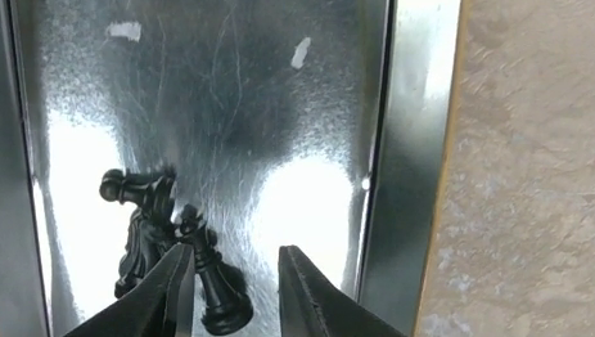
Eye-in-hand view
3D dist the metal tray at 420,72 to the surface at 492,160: 61 millimetres.
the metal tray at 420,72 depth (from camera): 163 millimetres.
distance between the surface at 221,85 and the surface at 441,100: 67 millimetres.
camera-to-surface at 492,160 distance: 207 millimetres.
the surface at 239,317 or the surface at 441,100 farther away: The surface at 239,317.
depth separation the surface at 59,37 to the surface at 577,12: 35 millimetres.
